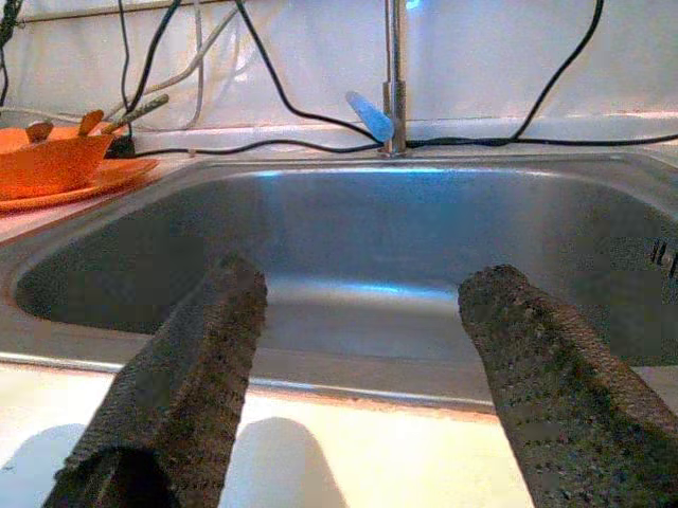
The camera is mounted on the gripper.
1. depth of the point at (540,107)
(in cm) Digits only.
51.7
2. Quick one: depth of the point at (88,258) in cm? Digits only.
35.4
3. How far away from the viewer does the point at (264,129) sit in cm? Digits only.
60.4
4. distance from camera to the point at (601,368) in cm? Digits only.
6.6
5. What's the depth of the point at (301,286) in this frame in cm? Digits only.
55.8
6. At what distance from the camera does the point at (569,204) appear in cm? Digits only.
41.8
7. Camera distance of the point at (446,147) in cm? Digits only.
54.5
